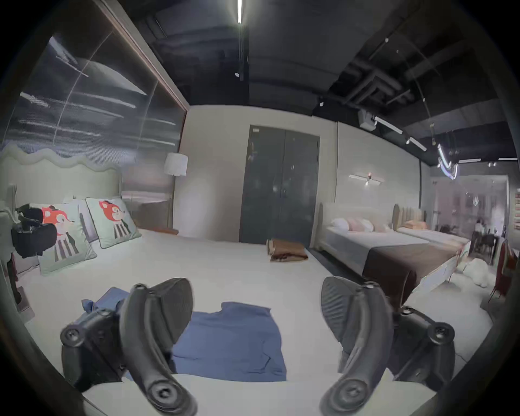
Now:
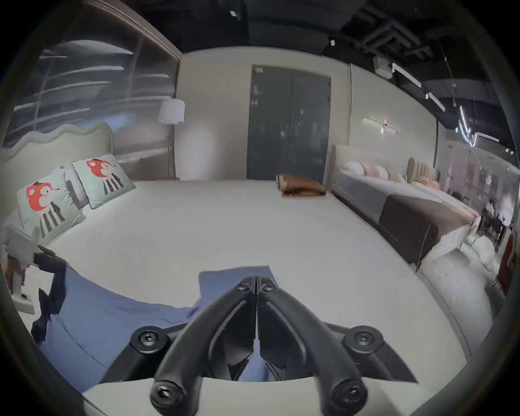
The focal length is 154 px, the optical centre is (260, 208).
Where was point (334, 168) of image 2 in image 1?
[321, 225]
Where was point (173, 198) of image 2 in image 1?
[178, 254]
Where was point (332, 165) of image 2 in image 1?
[320, 221]
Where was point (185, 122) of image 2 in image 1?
[187, 175]
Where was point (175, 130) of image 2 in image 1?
[176, 179]
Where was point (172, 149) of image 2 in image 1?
[172, 198]
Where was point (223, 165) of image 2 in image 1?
[218, 218]
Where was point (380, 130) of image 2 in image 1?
[364, 183]
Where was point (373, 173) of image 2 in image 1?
[358, 227]
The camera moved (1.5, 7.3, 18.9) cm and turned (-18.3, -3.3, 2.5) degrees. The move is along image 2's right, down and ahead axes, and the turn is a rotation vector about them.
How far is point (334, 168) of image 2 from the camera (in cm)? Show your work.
Same point in image 1: (321, 225)
Lens distortion: too large to triangulate
Depth: about 251.1 cm
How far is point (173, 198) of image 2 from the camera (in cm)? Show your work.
Same point in image 1: (178, 254)
Lens distortion: too large to triangulate
Depth: about 74.8 cm
